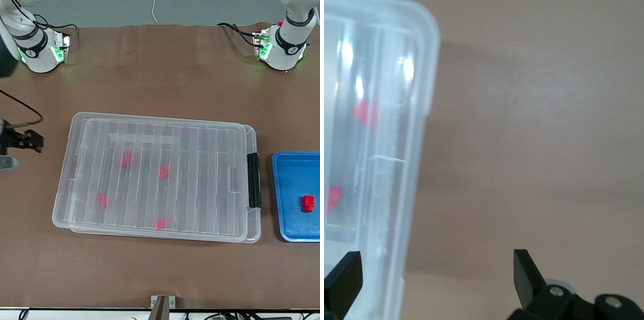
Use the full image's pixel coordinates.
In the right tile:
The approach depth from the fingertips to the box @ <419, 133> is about 29 centimetres.
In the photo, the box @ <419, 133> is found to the left of the gripper.
